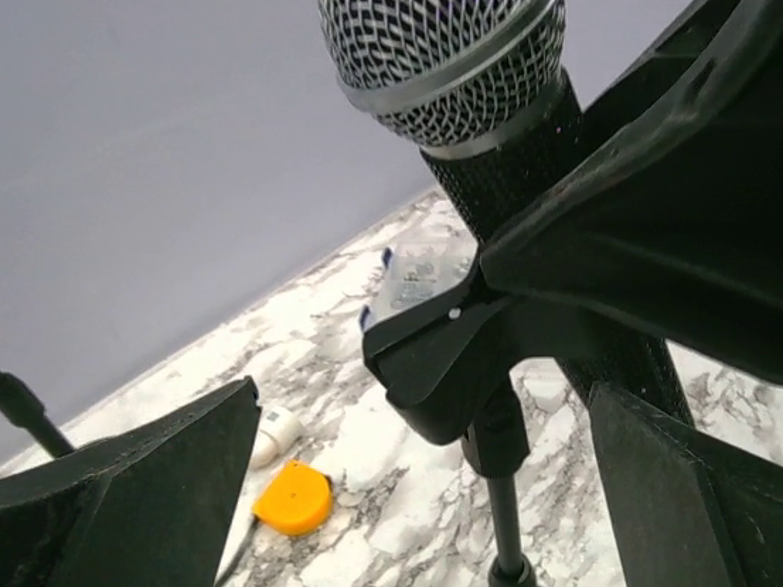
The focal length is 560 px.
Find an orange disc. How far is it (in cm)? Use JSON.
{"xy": [295, 504], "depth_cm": 45.7}
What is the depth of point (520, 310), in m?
0.162
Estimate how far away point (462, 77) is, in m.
0.122
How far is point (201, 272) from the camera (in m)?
0.653
